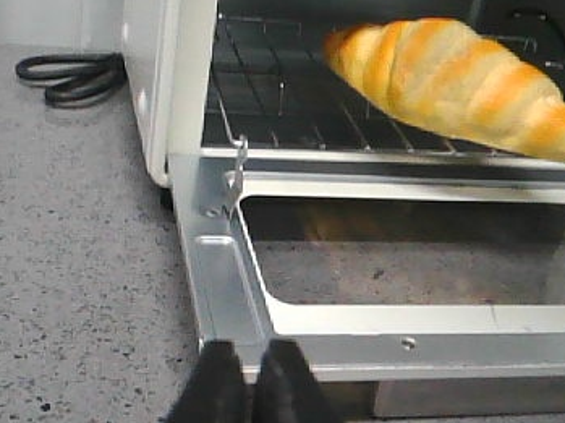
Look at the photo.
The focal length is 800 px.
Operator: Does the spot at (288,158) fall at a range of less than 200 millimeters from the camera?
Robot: Nope.
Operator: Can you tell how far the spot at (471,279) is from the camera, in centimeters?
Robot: 43.5 centimeters.
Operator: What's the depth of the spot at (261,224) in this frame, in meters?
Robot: 0.450 meters.
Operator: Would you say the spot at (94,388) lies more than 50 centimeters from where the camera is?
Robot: Nope.
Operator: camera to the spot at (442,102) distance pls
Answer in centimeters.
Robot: 39.4 centimeters.
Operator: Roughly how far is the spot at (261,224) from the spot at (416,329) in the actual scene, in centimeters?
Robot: 14.4 centimeters.
